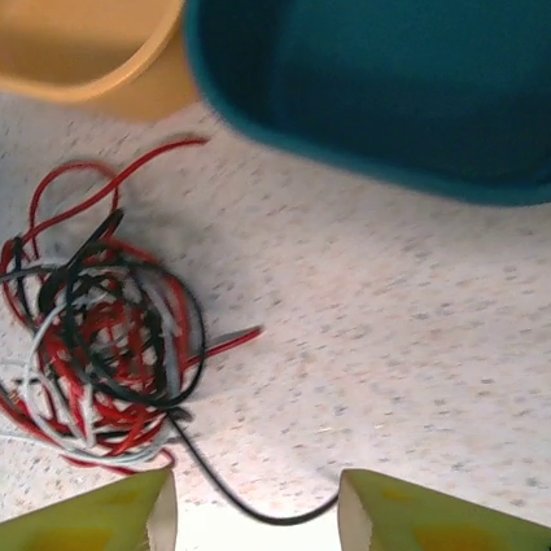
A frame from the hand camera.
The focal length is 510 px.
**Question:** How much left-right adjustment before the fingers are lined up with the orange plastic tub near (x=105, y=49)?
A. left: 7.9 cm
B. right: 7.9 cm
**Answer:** A

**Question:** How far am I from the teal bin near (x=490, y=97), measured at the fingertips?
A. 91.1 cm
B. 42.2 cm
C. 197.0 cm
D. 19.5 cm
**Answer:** D

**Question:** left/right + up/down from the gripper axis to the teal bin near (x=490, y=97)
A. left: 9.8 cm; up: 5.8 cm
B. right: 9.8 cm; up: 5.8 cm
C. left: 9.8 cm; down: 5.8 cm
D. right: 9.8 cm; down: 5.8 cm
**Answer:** B

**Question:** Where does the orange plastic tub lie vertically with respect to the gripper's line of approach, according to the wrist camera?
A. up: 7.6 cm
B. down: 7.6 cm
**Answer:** A

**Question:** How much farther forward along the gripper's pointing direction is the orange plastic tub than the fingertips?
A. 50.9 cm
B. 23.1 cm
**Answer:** B

